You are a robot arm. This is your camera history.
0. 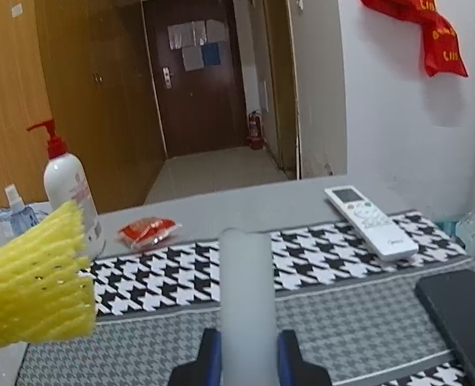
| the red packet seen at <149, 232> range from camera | 40.2 centimetres |
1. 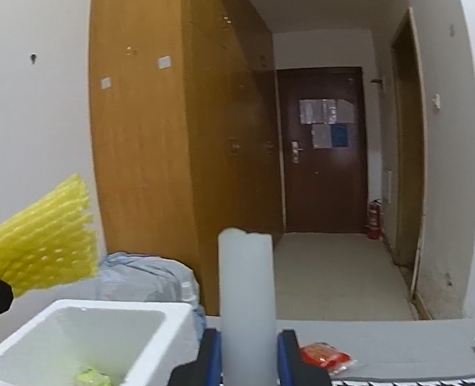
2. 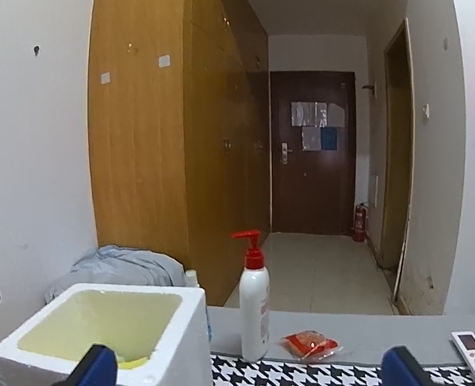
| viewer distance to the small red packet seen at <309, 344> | 43.8 centimetres |
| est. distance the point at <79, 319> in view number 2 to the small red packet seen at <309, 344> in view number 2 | 33.5 centimetres |
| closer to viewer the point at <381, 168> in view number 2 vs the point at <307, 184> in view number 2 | The point at <381, 168> in view number 2 |
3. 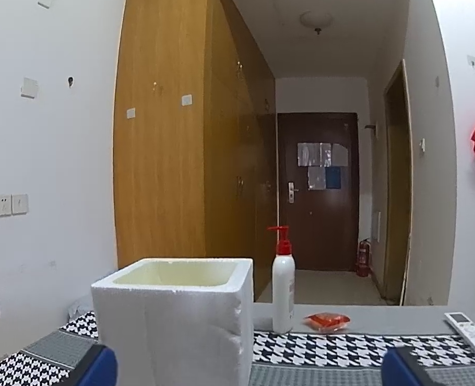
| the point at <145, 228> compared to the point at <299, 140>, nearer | The point at <145, 228> |
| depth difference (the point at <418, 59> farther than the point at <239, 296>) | 137.8 centimetres |
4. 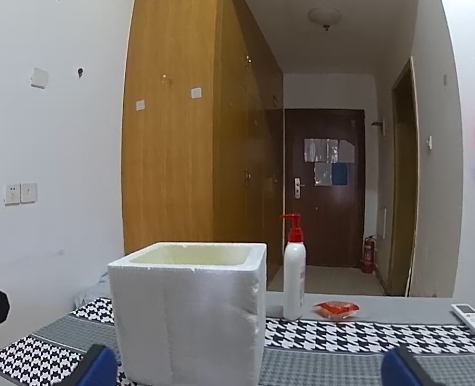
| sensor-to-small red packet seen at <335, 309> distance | 55.9 centimetres |
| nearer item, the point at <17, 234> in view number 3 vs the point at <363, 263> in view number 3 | The point at <17, 234> in view number 3 |
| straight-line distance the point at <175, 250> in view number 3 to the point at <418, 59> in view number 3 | 191.5 centimetres |
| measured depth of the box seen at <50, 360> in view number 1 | 26.9 centimetres |
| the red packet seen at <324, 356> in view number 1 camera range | 38.7 centimetres |
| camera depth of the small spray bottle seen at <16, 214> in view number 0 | 39.1 centimetres |
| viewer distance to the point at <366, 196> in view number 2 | 370.2 centimetres |
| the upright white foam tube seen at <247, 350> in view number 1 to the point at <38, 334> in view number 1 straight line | 27.5 centimetres |
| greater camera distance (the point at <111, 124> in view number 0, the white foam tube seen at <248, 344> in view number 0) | The point at <111, 124> in view number 0 |
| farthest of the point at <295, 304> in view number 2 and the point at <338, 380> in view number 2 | The point at <295, 304> in view number 2 |
